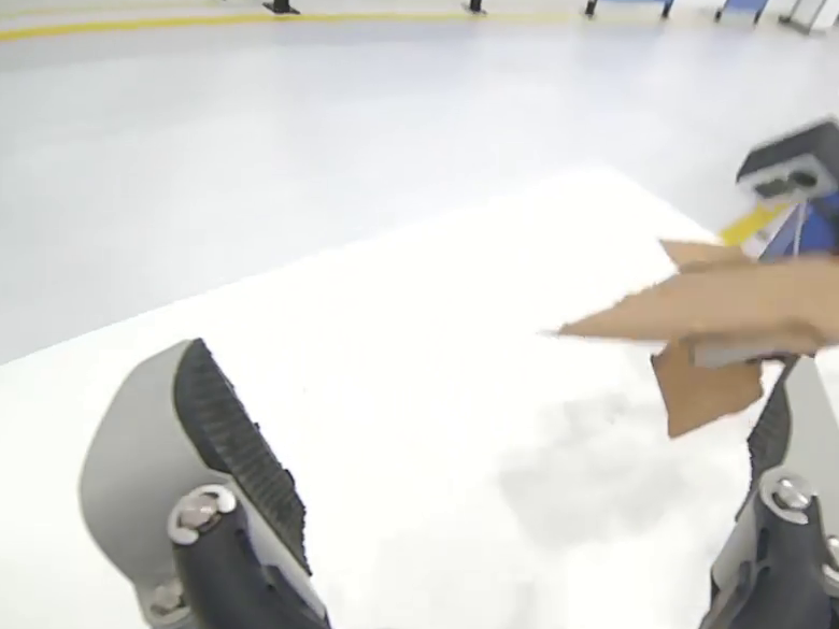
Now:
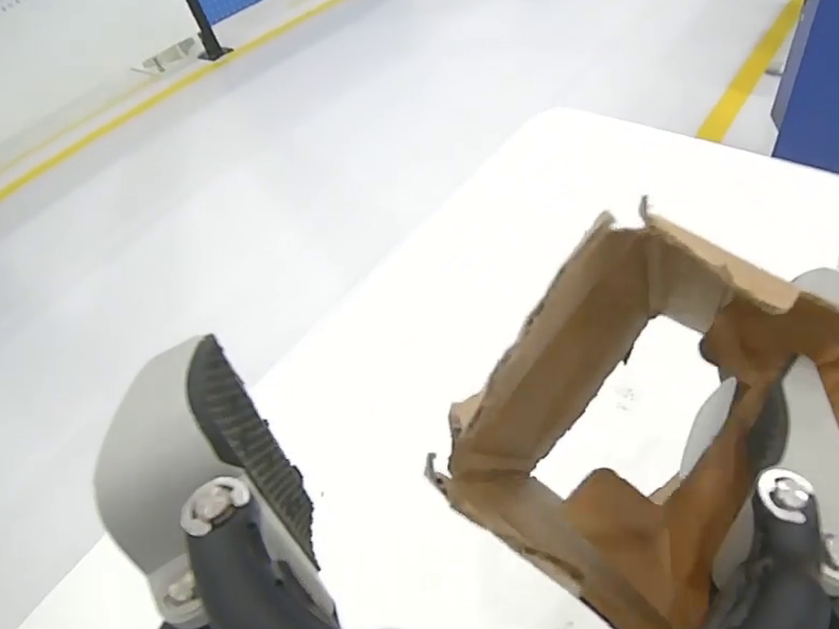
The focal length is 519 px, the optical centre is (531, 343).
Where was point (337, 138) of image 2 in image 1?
[366, 127]
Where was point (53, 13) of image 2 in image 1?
out of view
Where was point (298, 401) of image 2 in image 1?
[302, 303]
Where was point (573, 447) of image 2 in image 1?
[555, 439]
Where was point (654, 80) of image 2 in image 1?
[663, 200]
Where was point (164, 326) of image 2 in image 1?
[122, 220]
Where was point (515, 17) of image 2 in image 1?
[563, 101]
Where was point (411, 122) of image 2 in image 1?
[440, 143]
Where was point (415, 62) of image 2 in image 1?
[463, 97]
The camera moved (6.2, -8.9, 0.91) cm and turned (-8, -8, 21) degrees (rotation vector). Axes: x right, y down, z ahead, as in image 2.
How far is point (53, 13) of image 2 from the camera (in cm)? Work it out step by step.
In image 1: out of view, so can't triangulate
Estimated depth ~ 189.5 cm
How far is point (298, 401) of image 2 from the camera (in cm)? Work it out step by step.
In image 1: (302, 303)
Lens distortion: small
Without the rotation = (302, 303) rotated by (8, 8, -21) degrees = (369, 304)
Disparity in y = 304 - 401 = -97 px
Pixels from centre = 304 - 343 = -39 px
Depth = (focal length * move down - pixels from centre * move ahead) / disparity = (519 * (-8.9) - (-39) * 0.91) / (-97) = (-4619.1 - (-35.49)) / (-97) = -4583.61 / (-97) = 47.3 cm
